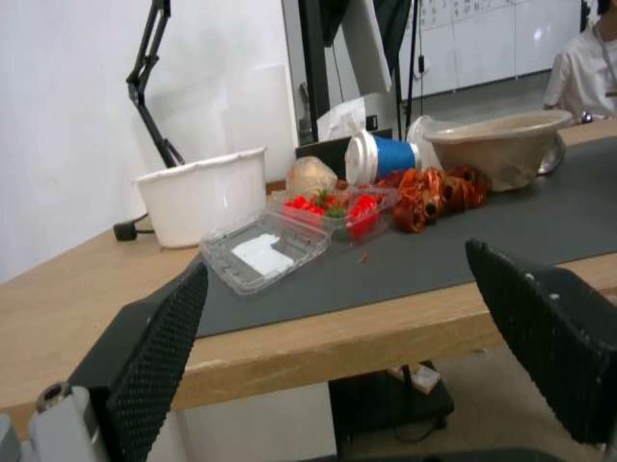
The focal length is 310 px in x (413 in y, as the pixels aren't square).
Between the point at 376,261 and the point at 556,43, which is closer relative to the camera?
the point at 376,261

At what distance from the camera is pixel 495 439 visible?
1034 millimetres

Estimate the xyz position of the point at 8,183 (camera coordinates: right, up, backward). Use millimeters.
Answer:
(-788, 109, -792)

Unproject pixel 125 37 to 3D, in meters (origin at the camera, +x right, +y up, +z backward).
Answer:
(-0.455, 0.366, -0.743)

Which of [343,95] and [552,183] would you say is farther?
[343,95]

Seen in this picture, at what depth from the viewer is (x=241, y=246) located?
0.401 m

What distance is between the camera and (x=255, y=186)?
19.59 inches

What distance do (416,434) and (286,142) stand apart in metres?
0.873

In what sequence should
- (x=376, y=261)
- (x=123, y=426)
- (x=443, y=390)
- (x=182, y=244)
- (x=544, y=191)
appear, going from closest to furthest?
(x=123, y=426), (x=376, y=261), (x=544, y=191), (x=182, y=244), (x=443, y=390)

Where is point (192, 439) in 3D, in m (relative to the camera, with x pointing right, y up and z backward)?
(-0.375, -0.471, -0.969)

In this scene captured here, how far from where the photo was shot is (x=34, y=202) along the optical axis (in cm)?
80.6

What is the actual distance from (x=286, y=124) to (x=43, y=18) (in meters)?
0.608

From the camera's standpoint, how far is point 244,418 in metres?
0.967

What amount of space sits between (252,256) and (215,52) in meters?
0.560

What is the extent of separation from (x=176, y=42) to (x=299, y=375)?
76.5 cm

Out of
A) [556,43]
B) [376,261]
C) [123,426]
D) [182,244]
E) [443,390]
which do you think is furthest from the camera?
[556,43]

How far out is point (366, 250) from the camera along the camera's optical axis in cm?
32.4

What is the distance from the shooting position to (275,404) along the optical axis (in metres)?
0.968

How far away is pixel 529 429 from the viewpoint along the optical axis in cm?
104.1

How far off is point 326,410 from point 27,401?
0.876 meters

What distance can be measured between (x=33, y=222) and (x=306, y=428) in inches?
35.08

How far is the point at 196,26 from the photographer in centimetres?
74.6

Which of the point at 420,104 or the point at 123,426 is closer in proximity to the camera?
the point at 123,426
